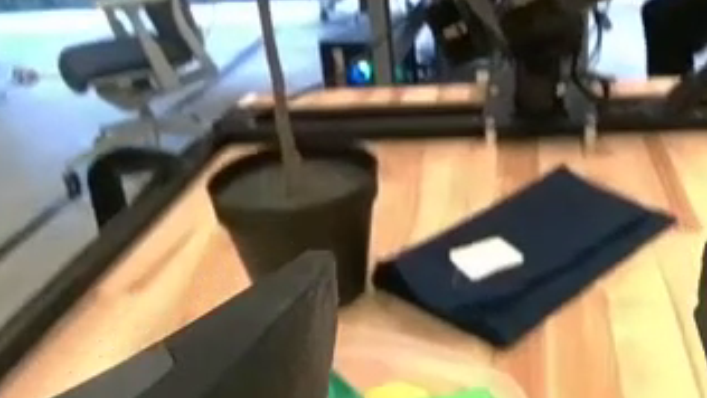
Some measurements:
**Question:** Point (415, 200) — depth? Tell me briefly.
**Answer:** Around 68.1 cm.

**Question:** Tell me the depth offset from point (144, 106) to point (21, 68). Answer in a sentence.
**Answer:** The gap is 150.6 cm.

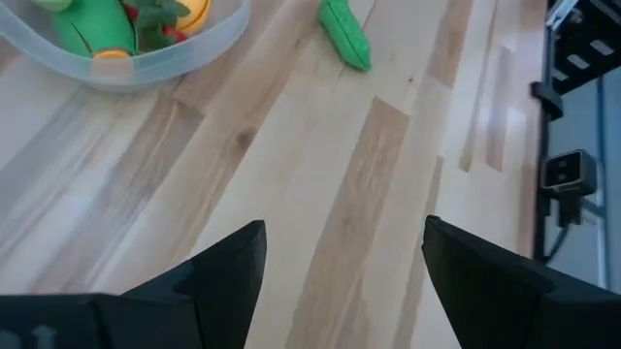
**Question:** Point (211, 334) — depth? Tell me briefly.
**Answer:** Around 6.5 cm.

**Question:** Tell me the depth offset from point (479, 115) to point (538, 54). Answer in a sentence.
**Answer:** The gap is 9.8 cm.

